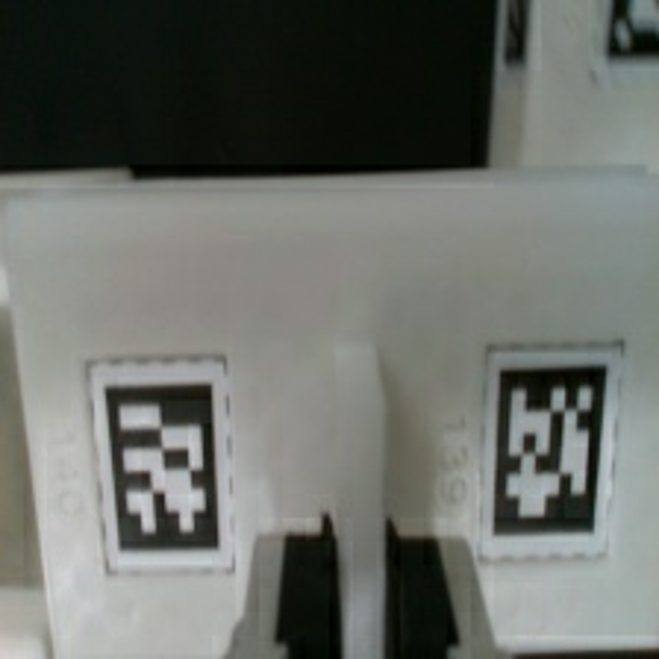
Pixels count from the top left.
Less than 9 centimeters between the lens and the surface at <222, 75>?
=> No
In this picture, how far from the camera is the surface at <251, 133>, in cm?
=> 15.2 centimeters
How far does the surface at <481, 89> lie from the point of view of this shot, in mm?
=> 146 millimeters
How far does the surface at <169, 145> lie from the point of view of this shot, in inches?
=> 6.0 inches
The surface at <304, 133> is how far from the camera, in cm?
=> 15.1 centimeters
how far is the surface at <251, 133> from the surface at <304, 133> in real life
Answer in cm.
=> 1.7 centimeters
